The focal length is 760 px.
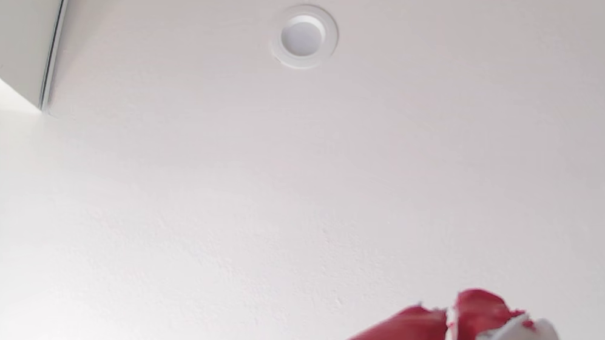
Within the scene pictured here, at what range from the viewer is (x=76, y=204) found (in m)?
0.637

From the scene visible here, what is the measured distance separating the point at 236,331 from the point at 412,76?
0.262 metres

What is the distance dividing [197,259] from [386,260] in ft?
0.517

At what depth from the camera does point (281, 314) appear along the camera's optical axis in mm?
609

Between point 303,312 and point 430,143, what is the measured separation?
6.91 inches

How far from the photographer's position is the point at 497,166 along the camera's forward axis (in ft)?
2.009

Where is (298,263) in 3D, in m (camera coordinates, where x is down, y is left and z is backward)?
(0.077, 0.004, -0.614)

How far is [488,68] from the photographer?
625 millimetres

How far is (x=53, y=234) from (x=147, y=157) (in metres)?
0.114

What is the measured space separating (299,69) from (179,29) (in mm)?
116

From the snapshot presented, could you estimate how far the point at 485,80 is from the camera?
624 mm

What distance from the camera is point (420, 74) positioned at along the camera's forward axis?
629 millimetres

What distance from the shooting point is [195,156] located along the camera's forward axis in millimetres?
634

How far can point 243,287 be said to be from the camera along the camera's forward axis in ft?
2.017

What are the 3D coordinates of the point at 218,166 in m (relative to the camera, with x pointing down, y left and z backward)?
(-0.002, 0.071, -0.631)

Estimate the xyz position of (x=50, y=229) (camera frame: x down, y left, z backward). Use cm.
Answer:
(5.4, 23.0, -63.6)

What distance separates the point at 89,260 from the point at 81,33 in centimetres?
20.9

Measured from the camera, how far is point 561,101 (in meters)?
0.616
